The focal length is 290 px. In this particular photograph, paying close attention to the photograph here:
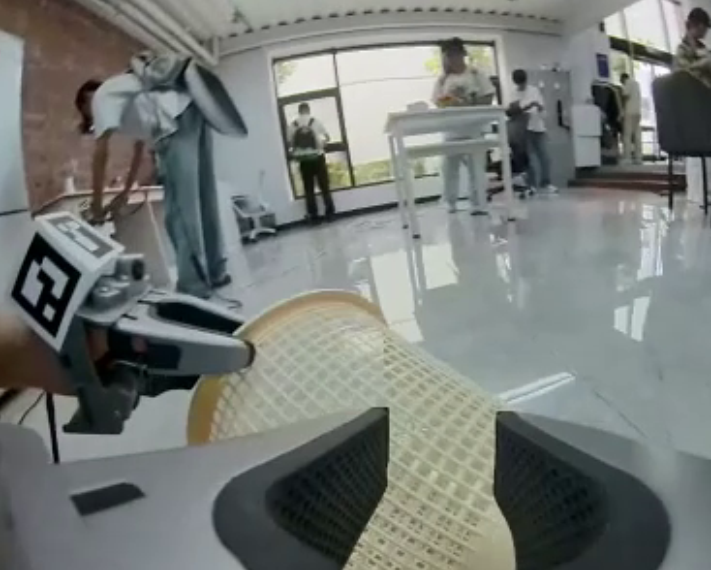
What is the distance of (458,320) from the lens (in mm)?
709

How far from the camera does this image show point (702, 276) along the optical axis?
48.2 centimetres

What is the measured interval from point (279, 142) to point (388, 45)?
2.216 metres

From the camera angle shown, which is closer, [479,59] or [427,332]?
[427,332]

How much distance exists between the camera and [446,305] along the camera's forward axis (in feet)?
2.675

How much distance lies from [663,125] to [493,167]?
92.45 inches

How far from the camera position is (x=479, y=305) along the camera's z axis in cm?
76.0

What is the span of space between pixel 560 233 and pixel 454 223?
0.881m

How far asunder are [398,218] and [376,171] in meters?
1.738

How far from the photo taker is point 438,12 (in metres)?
3.179

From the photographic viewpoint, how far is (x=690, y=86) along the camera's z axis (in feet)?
1.916

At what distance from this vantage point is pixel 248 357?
241 mm

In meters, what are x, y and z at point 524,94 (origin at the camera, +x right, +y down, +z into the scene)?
(1.896, -2.345, 2.706)

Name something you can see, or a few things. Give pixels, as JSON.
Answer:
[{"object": "wastebasket", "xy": [341, 369]}]

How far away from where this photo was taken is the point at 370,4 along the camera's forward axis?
10.041 ft

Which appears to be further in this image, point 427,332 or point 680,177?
point 680,177

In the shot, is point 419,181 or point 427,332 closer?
point 427,332

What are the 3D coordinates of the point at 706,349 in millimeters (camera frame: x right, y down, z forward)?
(639, 139, 291)
